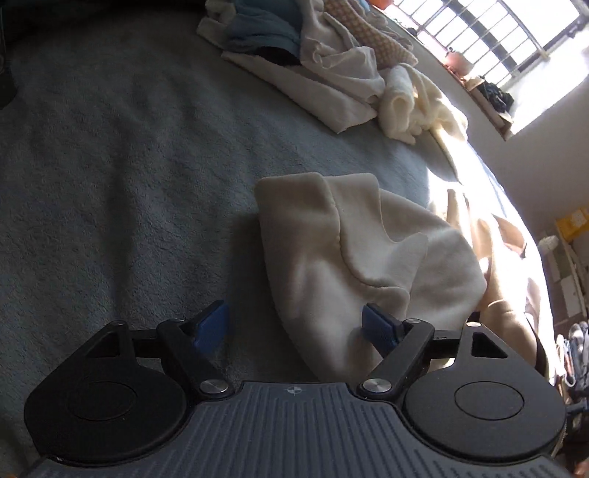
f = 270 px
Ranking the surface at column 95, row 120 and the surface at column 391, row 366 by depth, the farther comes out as the surface at column 95, row 120.
